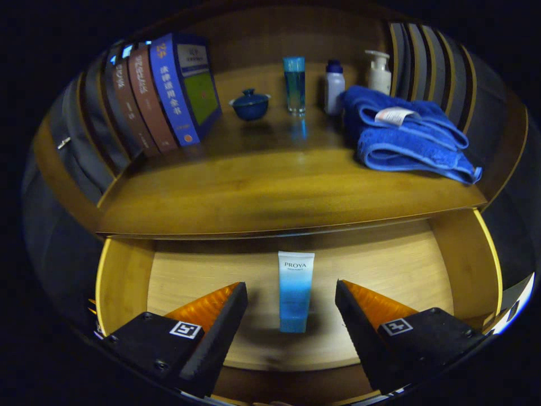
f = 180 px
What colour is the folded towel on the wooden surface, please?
The folded towel is blue.
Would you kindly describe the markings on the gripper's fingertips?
Black and white square tags
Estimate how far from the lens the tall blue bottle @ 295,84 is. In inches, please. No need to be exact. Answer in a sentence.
I'd estimate 10 in.
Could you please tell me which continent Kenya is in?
Africa
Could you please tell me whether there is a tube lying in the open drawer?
Yes, there is a tube lying in the drawer.
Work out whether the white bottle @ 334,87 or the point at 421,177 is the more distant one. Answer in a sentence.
The white bottle @ 334,87 is the more distant one.
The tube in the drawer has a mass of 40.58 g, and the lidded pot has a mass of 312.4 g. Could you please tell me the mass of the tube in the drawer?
40.58 g
